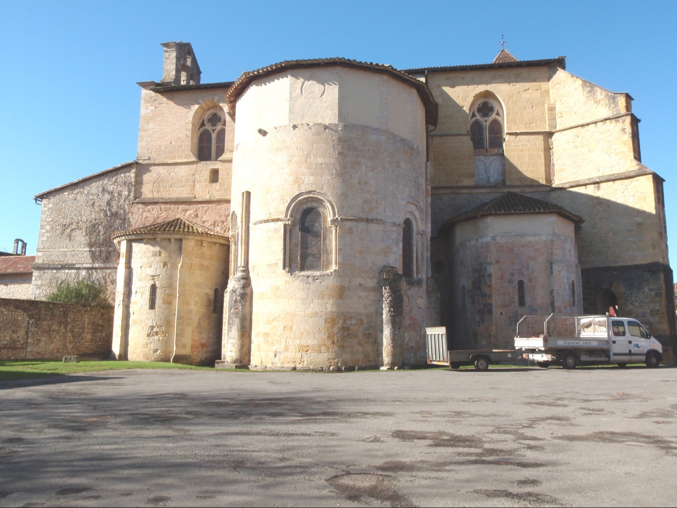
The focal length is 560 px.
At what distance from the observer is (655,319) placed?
2366 cm

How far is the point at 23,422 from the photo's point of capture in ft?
26.2

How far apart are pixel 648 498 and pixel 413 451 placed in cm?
239

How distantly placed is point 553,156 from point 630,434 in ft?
73.3

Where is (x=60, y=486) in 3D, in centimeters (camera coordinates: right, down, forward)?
(-254, 212, 508)

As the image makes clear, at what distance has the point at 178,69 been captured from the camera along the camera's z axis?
98.7ft

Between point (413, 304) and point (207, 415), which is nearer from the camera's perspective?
point (207, 415)

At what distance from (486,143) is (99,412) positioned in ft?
78.7

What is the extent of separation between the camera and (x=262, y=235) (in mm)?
20016

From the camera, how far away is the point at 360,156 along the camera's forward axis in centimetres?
1983

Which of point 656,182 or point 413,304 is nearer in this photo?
point 413,304

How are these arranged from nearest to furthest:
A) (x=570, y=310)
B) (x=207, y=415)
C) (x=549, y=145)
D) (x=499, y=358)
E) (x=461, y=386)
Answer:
(x=207, y=415) < (x=461, y=386) < (x=499, y=358) < (x=570, y=310) < (x=549, y=145)

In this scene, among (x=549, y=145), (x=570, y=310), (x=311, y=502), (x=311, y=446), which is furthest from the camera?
(x=549, y=145)

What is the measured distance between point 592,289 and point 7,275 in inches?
1303

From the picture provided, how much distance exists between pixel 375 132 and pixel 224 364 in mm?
9905

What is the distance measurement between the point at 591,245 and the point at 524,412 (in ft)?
61.4

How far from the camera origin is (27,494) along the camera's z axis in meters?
4.87

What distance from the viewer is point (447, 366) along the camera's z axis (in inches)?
766

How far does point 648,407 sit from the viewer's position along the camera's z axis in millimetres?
10016

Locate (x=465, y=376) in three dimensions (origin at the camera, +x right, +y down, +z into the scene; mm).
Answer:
(3578, 3469, 15719)

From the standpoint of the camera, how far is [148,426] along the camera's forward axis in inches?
305

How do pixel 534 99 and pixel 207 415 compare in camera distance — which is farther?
pixel 534 99

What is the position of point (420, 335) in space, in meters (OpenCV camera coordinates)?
(2.97, 2.96, 20.17)
